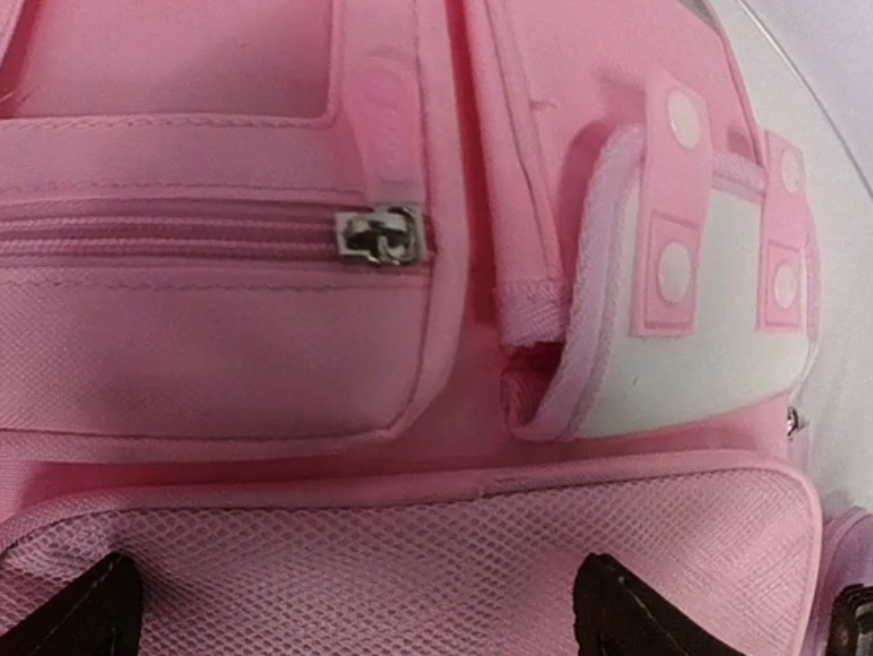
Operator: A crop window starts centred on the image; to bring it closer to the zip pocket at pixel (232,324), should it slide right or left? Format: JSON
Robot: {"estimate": "left"}
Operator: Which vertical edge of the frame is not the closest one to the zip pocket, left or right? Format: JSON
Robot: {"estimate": "right"}
